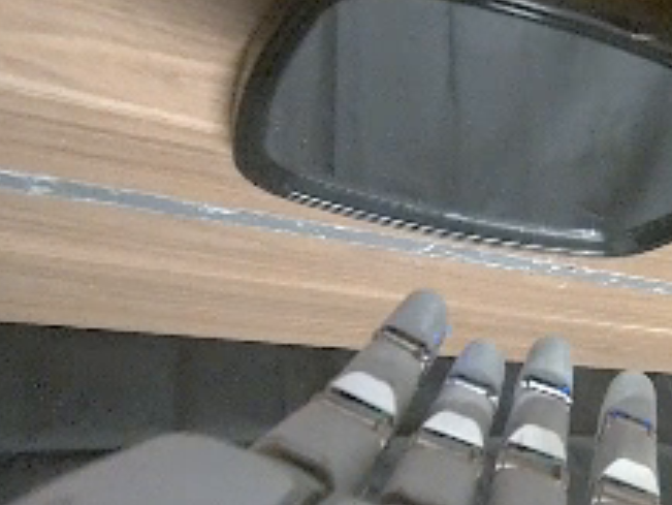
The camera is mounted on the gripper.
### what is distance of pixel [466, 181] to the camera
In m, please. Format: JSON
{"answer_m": 0.270}

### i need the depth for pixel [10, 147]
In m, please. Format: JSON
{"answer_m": 0.293}

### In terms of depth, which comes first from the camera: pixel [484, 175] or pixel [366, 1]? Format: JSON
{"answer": "pixel [366, 1]"}

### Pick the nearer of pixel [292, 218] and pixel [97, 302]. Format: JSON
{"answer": "pixel [292, 218]"}

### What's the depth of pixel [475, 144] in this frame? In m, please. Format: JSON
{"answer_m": 0.242}

